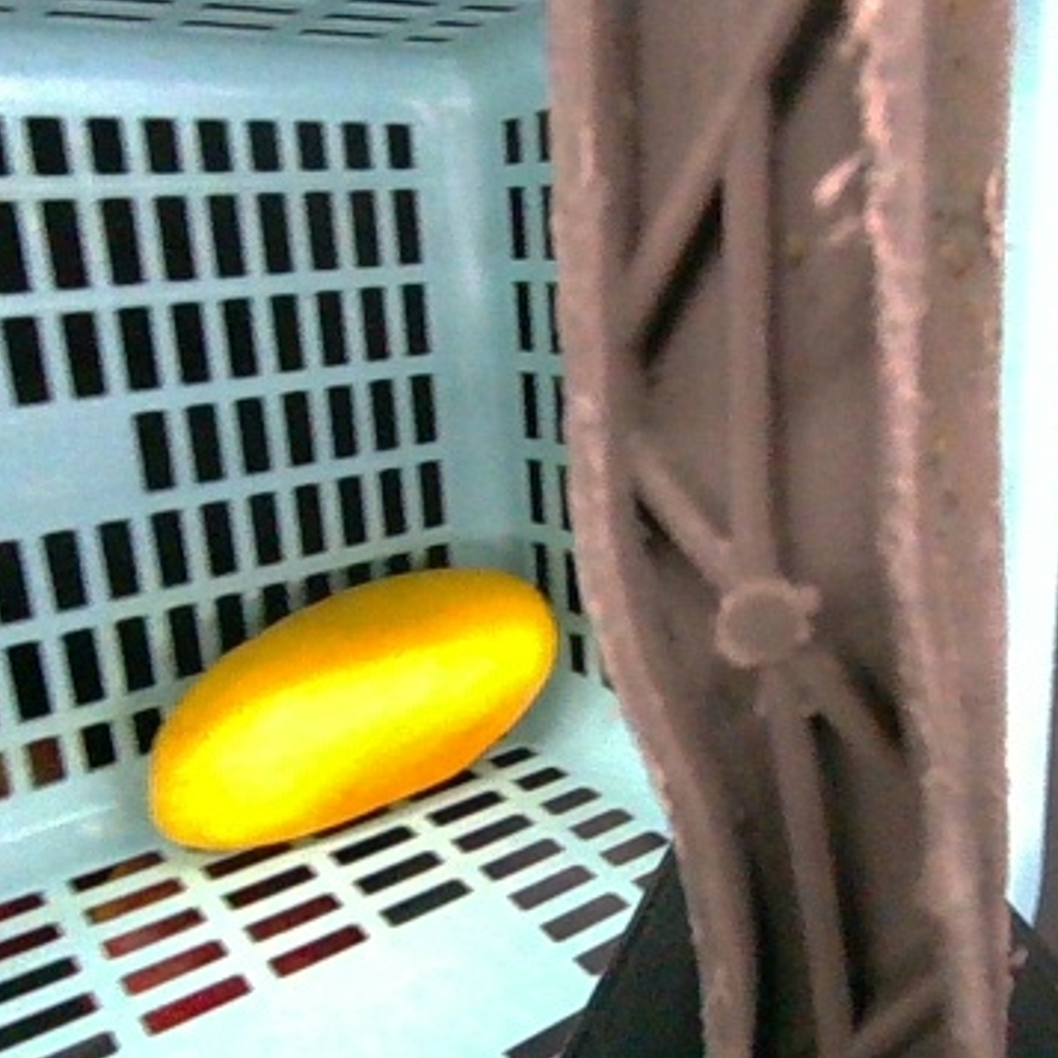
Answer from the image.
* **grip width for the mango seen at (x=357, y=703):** 58 mm.
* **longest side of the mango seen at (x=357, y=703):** 114 mm.
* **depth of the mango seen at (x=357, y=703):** 303 mm.
